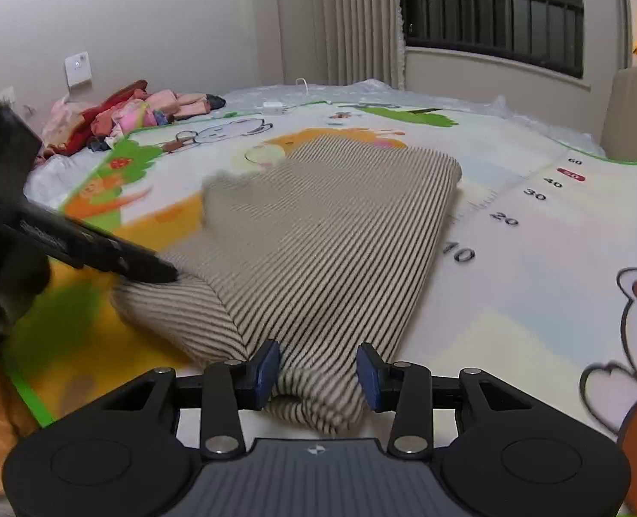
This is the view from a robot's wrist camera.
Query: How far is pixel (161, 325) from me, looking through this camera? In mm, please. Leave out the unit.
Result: 158
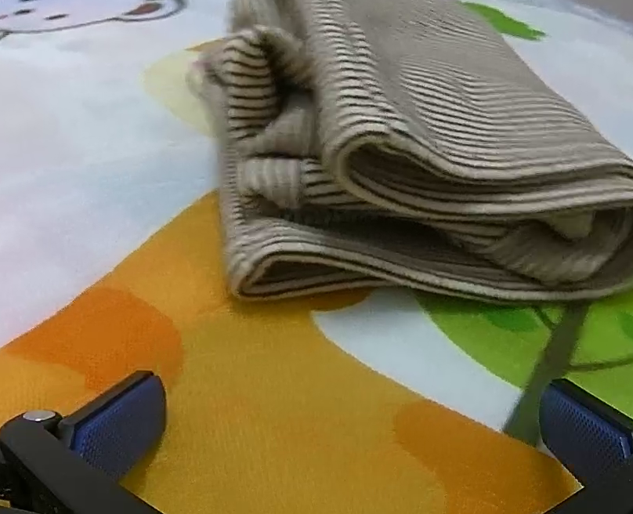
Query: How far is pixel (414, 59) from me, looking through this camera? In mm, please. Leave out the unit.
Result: 209
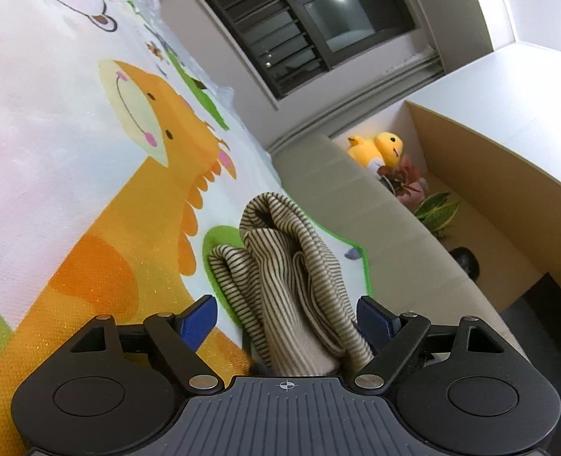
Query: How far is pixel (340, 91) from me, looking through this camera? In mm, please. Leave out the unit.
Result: 2021
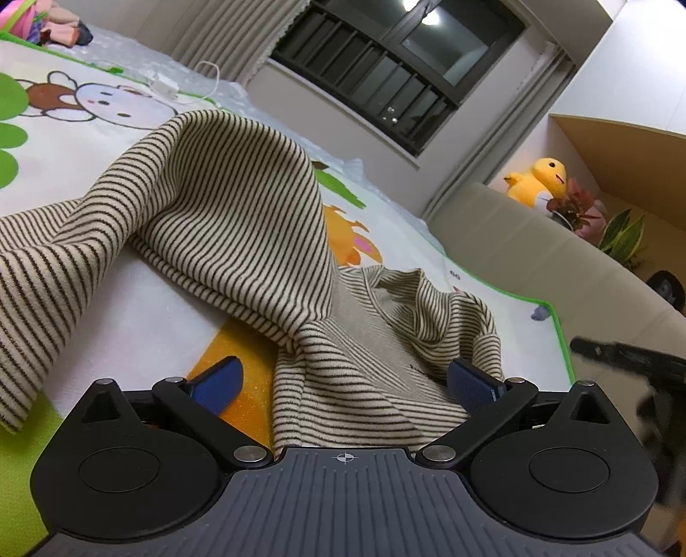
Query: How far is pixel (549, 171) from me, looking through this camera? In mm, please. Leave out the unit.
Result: 1087
